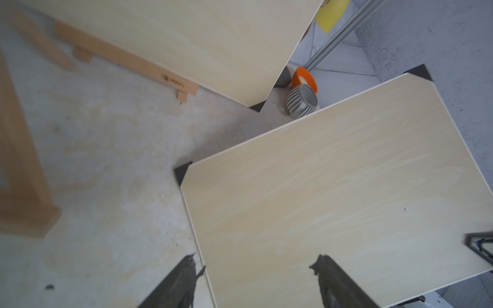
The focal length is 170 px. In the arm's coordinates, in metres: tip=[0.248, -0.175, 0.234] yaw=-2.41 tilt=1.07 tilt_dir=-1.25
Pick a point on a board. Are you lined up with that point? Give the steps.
Board: pixel (362, 185)
Spot straight below the gripper: (165, 257)
Offset right in the picture ≈ 0.190 m
Offset up in the picture ≈ 0.081 m
Picture right, in the arm's axes = (cos(yaw), sin(yaw)) = (cos(-2.41), sin(-2.41)) = (-0.744, -0.668)
Picture up, in the arm's axes = (-sin(yaw), cos(yaw)) = (0.668, -0.744)
Move = offset right × picture right + offset up × picture up = 0.190 × (-0.744, -0.668) + 0.081 × (0.668, -0.744) = (-0.087, -0.187) m
Target = tip + move = (0.248, -0.175) + (-0.087, -0.187) = (0.161, -0.362) m
Distance to move = √((-0.087)² + (-0.187)²) = 0.206 m
Lined up (within 0.02 m)? 0.206 ≥ 0.02, so no
